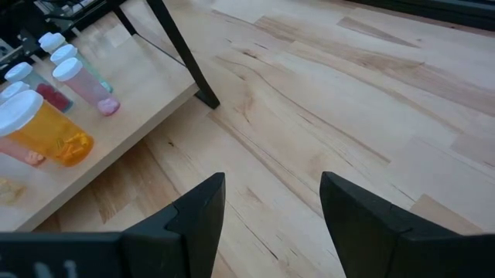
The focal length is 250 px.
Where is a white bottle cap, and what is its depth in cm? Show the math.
Location: (66, 70)
Opposite edges: (56, 78), (79, 60)
Apparent span = √((79 − 56)² + (78 − 60)²) = 29 px
Physical span ≈ 2.6 cm
Depth = focal length × physical span ÷ apparent span = 250 × 2.6 ÷ 29 = 22.4 cm
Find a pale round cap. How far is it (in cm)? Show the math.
Location: (66, 52)
Opposite edges: (51, 60), (75, 47)
Apparent span = √((75 − 51)² + (60 − 47)²) = 27 px
Physical span ≈ 2.8 cm
Depth = focal length × physical span ÷ apparent span = 250 × 2.8 ÷ 27 = 25.9 cm
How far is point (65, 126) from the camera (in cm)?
23.0
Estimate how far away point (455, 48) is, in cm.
24.3
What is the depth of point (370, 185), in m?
0.195
